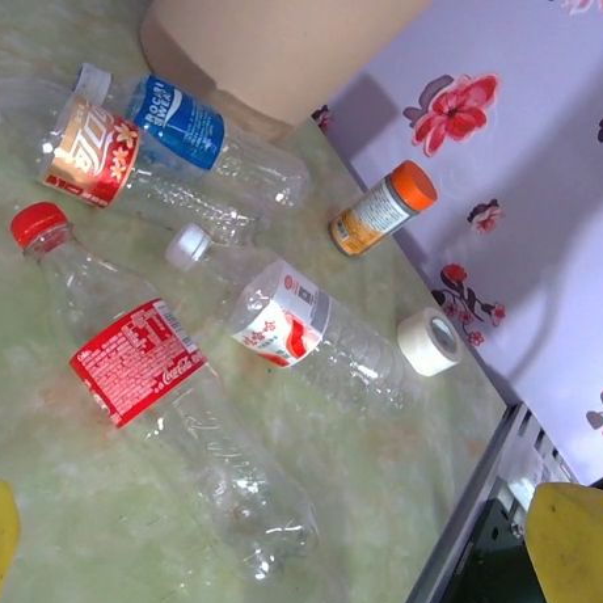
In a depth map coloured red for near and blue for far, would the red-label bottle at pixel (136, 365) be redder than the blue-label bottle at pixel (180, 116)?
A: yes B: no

A: yes

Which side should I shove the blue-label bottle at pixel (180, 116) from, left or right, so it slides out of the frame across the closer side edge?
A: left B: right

B: right

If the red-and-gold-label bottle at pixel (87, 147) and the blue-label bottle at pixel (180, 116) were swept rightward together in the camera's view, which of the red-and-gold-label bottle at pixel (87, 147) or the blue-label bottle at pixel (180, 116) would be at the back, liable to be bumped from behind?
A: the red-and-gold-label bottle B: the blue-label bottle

A: the red-and-gold-label bottle

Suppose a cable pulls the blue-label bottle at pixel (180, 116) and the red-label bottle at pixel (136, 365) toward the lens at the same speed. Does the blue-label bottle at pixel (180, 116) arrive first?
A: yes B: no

B: no

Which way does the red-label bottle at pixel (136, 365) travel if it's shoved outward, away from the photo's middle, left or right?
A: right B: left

B: left

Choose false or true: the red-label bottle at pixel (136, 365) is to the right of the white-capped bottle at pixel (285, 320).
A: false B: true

A: false

